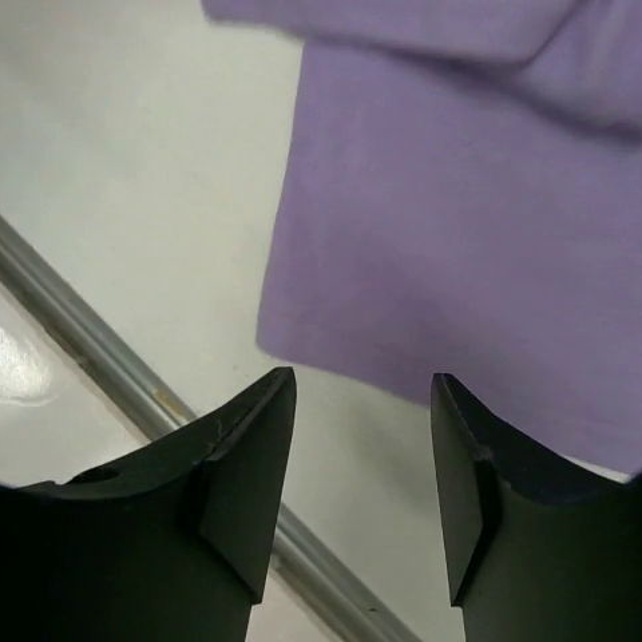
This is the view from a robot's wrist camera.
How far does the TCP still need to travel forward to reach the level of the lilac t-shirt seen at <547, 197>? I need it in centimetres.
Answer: Something like 7.9 centimetres.
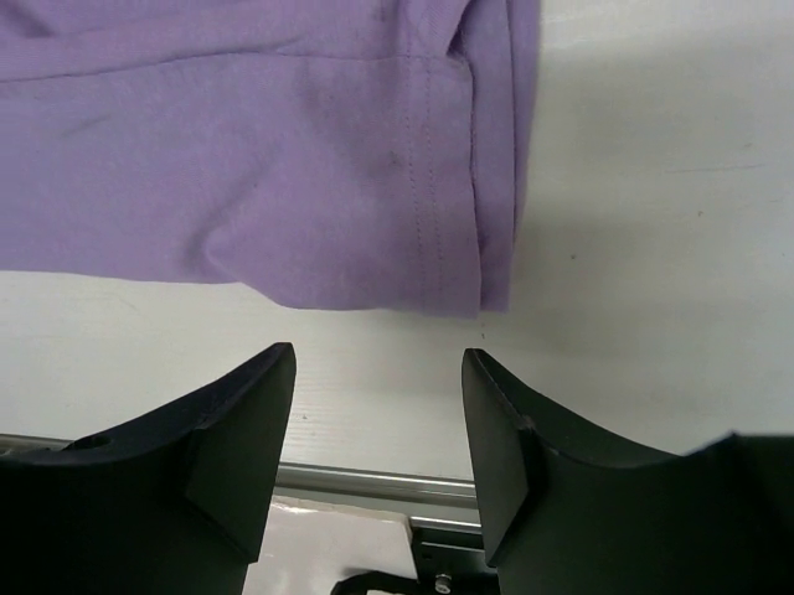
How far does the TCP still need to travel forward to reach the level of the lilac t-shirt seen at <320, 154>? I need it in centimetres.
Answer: Something like 6.3 centimetres.
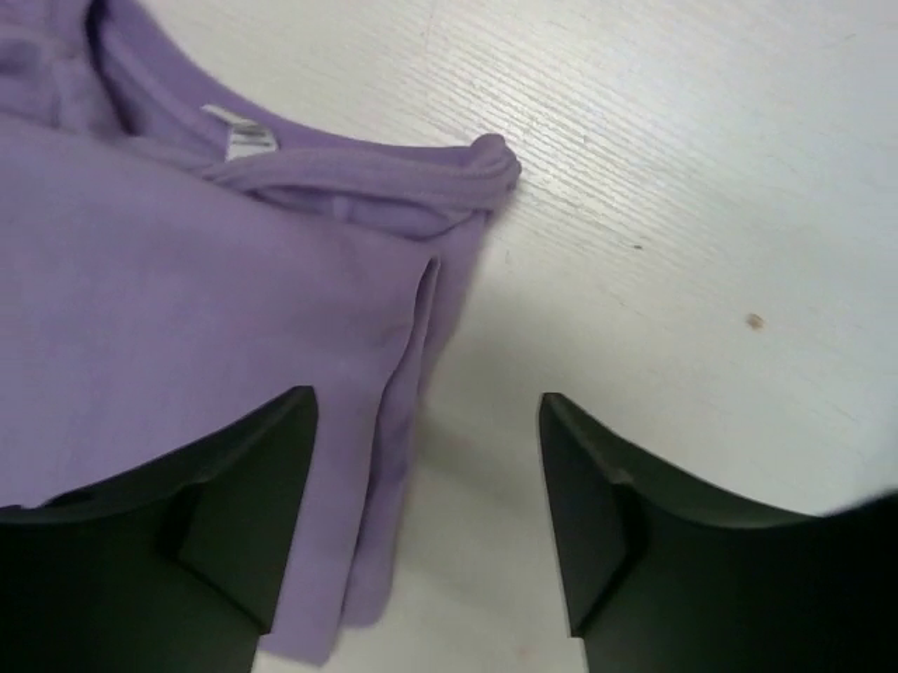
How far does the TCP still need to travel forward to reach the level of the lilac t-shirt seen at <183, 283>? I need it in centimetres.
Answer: Something like 8.5 centimetres.
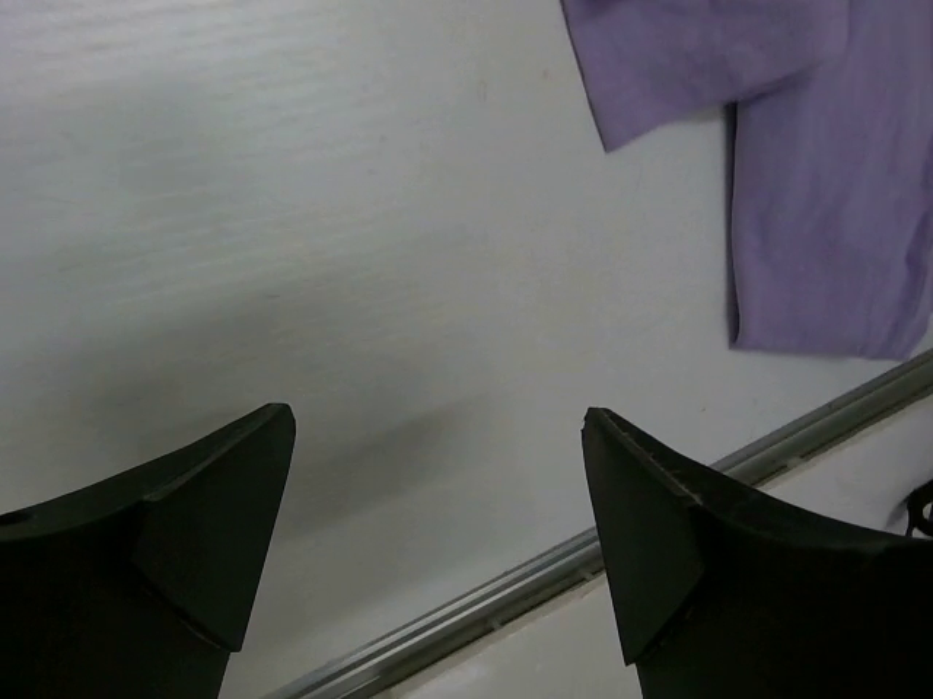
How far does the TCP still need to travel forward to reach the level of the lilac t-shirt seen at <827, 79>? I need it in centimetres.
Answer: Something like 17.7 centimetres.
